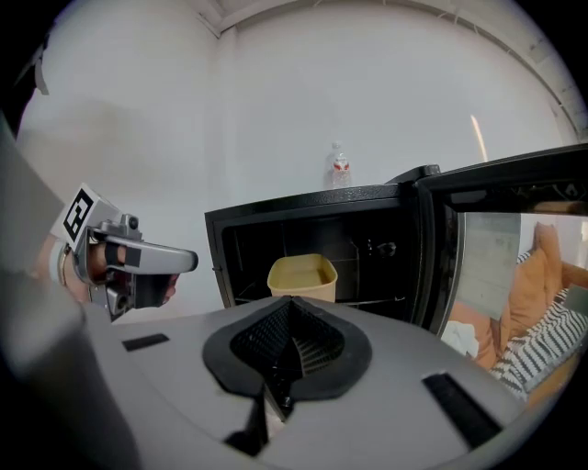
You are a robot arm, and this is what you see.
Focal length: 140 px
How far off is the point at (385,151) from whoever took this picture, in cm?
43.8 cm.
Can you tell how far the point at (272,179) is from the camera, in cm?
56.3 cm.
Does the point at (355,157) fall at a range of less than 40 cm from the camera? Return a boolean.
False
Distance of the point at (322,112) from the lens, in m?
0.470 m.
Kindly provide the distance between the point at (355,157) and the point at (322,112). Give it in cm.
24.3 cm.
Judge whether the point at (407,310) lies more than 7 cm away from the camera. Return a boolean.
True
